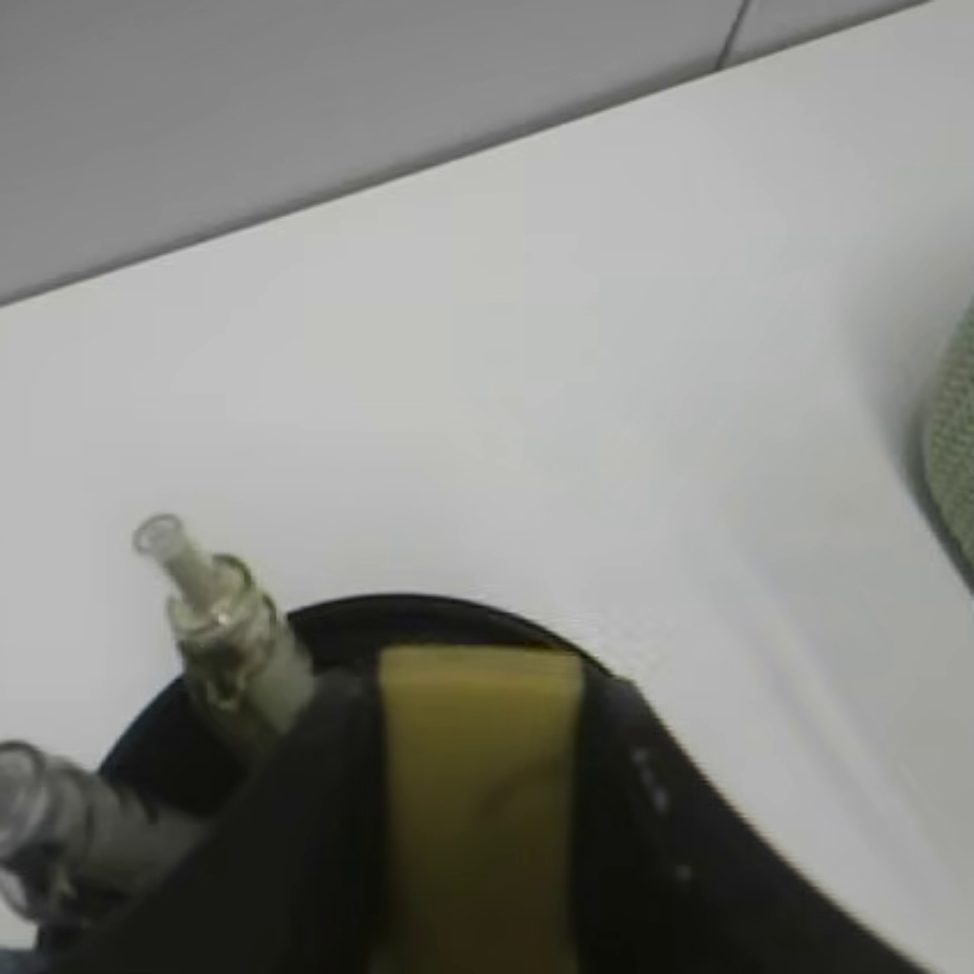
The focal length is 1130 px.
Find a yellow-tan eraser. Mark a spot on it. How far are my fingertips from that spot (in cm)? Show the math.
Where the fingertips would meet: pixel (477, 789), depth ≈ 12.0 cm
Yellow-tan eraser: pixel (480, 809), depth ≈ 10.6 cm
Ahead = object depth - fingertip depth = 10.6 - 12.0 = -1.4 cm
Right of the fingertips ≈ 0.0 cm
Down from the fingertips ≈ -0.2 cm
Distance = √(ahead² + right² + down²) = √((-1.4)² + 0.0² + (-0.2)²) = 1.4 cm
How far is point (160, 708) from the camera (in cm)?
13.9
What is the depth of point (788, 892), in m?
0.079
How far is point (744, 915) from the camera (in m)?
0.075
